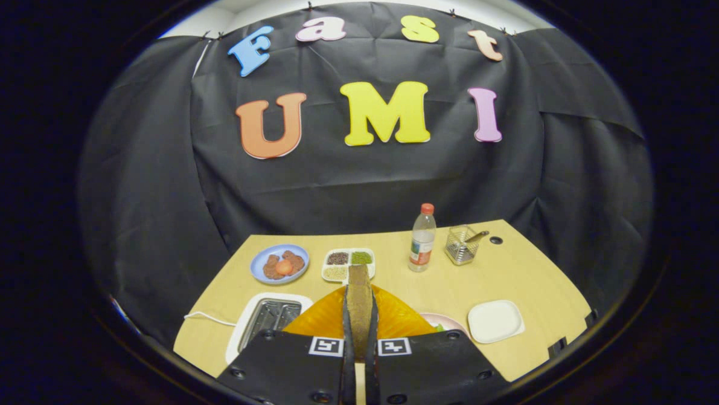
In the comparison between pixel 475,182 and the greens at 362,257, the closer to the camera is the greens at 362,257.
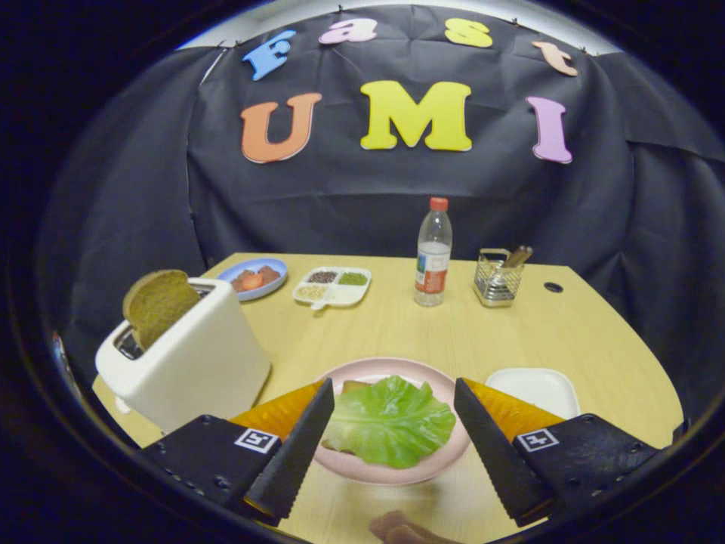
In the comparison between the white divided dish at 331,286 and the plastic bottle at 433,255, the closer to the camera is the plastic bottle.
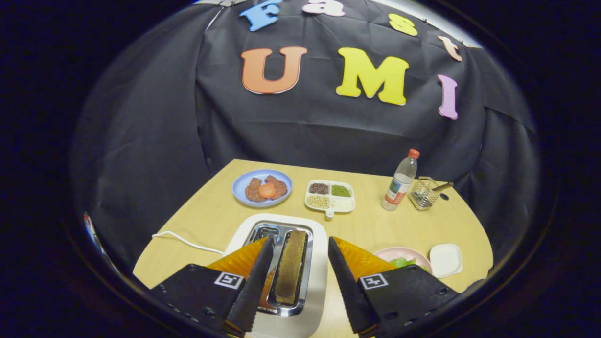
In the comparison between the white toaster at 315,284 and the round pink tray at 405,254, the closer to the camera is the white toaster.
